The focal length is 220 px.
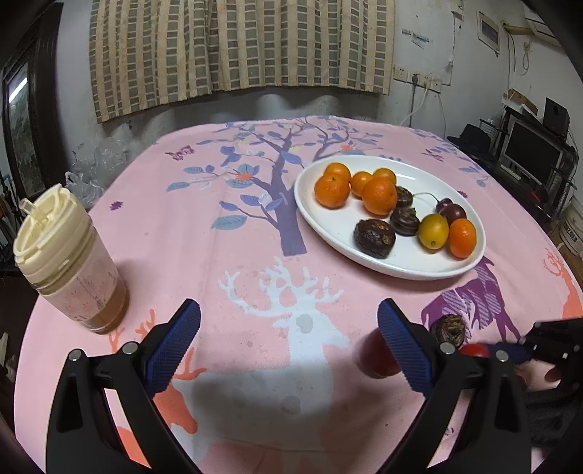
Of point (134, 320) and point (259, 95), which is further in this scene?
point (259, 95)

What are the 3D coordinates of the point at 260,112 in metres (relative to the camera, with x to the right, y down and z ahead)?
(-0.132, -0.592, 0.922)

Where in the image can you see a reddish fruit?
(375,358)

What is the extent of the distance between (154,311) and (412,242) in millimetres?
275

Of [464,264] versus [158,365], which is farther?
[464,264]

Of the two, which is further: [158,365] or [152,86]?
[152,86]

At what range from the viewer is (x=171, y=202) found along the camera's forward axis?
0.932 feet

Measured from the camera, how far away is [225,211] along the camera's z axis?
27.2 cm

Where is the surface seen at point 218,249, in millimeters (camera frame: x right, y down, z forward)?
(-73, 10, 224)

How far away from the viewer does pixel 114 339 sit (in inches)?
5.56

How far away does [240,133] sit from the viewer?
0.482m

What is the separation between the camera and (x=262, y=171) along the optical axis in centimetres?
34.7

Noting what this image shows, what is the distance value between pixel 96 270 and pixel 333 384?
19.7 cm

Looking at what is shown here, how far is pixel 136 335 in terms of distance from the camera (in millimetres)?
147

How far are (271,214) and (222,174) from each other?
13.7cm

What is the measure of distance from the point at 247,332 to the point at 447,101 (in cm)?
149.7

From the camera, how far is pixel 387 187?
239mm

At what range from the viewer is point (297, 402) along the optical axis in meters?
0.122

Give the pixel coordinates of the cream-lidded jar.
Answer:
(69, 263)

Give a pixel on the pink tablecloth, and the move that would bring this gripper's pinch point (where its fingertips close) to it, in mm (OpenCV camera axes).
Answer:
(254, 255), offset (-33, -19, 90)

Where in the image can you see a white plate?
(317, 215)
